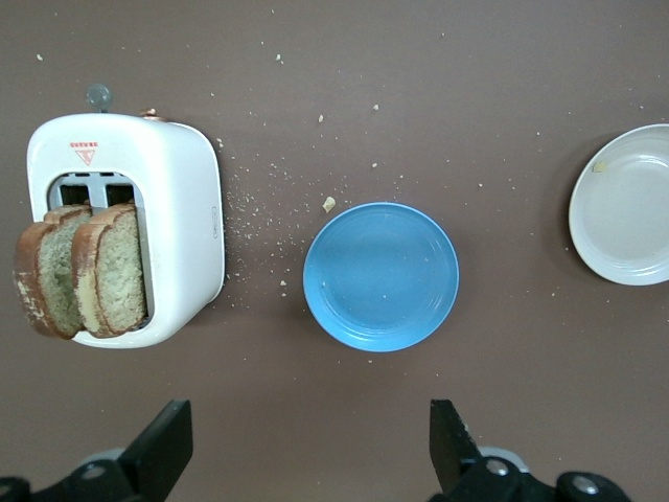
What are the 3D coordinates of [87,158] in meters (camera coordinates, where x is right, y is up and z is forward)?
(-0.219, 0.085, 0.352)

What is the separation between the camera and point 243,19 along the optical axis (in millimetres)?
472

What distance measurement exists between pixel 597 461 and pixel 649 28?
58.8 centimetres

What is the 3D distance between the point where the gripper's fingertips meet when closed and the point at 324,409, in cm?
45.3

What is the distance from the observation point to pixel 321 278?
534 mm

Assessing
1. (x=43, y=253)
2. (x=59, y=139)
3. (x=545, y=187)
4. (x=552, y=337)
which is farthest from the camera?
(x=552, y=337)

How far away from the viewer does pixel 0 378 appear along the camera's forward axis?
1.907ft

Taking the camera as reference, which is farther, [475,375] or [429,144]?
[475,375]

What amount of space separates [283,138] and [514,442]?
0.545m

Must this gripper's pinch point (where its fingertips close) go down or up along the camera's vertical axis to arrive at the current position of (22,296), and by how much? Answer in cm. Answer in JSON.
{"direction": "up", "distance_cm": 3.1}

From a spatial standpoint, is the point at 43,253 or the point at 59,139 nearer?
the point at 43,253

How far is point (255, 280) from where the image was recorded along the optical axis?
1.785ft

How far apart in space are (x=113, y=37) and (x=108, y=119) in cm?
20.0

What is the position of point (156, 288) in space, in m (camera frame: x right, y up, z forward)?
(-0.170, -0.030, 0.377)

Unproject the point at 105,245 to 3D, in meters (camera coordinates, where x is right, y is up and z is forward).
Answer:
(-0.184, 0.008, 0.318)

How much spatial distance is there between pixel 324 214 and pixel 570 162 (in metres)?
0.315

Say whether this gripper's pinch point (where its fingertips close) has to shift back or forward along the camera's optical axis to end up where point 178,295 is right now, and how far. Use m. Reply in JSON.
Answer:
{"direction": "forward", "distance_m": 0.227}

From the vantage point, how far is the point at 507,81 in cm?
48.3

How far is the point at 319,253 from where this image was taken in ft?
1.706

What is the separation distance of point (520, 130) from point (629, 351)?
34.9cm

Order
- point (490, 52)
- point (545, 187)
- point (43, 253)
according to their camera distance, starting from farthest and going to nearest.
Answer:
point (545, 187), point (490, 52), point (43, 253)

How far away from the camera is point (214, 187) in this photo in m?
0.484

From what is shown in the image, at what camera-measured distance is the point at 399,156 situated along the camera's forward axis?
0.505 meters

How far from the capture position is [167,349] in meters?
0.568

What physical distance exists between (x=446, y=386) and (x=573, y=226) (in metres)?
0.273

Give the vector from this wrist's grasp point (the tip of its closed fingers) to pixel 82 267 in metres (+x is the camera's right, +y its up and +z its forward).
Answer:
(-0.182, 0.053, 0.138)
